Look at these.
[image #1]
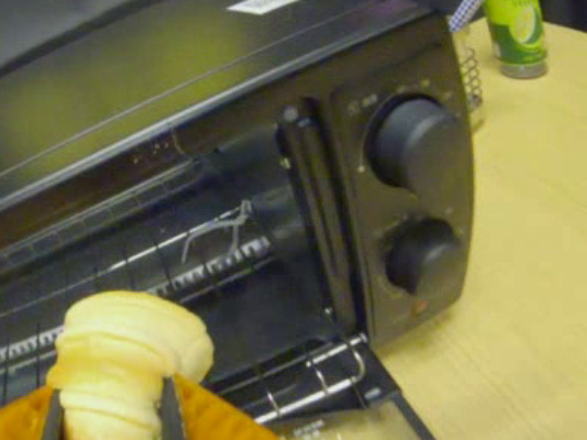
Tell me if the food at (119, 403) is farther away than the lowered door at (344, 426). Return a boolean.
false
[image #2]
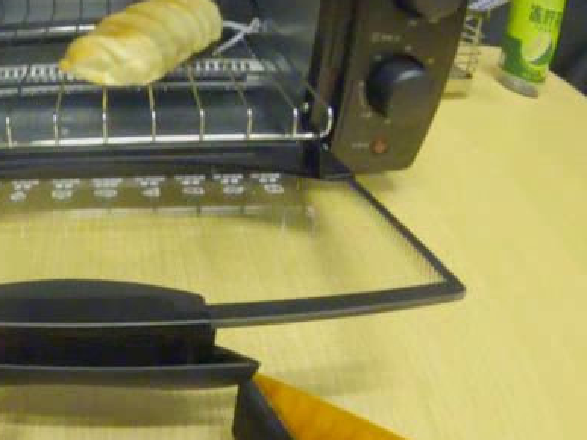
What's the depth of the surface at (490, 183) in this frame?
32.0 centimetres
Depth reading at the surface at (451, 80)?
41.4 centimetres
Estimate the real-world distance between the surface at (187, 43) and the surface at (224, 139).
5.5 centimetres
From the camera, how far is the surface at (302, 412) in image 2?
12.7 centimetres
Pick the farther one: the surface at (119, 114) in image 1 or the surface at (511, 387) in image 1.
the surface at (511, 387) in image 1
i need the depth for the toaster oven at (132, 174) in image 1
12.6 centimetres
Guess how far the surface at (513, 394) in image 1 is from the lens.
21.4 centimetres
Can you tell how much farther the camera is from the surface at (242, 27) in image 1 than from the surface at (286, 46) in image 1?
3.3 centimetres
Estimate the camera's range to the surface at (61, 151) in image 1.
13.2 centimetres
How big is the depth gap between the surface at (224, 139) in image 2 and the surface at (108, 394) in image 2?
6.9 centimetres
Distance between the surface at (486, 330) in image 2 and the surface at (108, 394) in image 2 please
17.0 centimetres
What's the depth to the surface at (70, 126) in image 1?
14.6 centimetres
